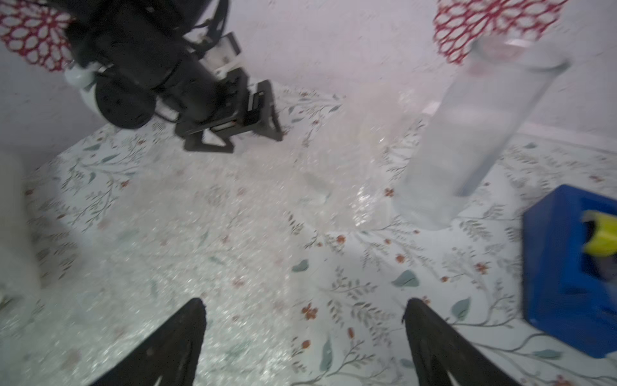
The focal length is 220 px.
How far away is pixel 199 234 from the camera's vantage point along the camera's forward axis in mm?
318

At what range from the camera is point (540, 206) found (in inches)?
11.02

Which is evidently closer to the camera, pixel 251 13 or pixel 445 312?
pixel 445 312

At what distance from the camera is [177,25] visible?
18.5cm

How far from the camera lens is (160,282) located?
277 millimetres

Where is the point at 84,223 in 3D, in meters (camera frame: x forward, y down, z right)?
(0.337, 0.050, -0.347)

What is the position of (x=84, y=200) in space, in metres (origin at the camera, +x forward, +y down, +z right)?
(0.365, 0.018, -0.376)

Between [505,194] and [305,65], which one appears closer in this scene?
[505,194]

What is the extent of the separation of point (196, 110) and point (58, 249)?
29.3 cm

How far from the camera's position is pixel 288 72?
0.576 metres

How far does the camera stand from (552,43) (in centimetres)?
35.1

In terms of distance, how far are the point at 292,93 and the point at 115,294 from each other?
491 mm

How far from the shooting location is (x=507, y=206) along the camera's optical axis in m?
0.322

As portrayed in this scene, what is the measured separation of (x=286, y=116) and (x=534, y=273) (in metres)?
0.457

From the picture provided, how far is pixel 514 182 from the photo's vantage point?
347mm

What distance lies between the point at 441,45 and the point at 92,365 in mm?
674

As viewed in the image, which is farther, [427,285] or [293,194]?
[293,194]
